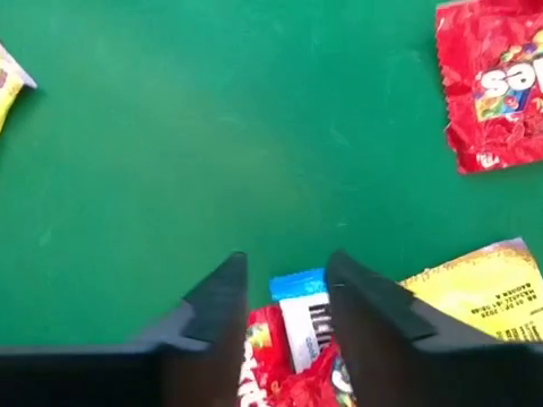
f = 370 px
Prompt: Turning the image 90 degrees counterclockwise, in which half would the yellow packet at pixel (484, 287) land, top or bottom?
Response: Top

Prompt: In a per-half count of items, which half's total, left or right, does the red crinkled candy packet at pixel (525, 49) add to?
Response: Right

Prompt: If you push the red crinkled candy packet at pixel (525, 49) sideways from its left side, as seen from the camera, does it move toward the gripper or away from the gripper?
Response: Away from the gripper

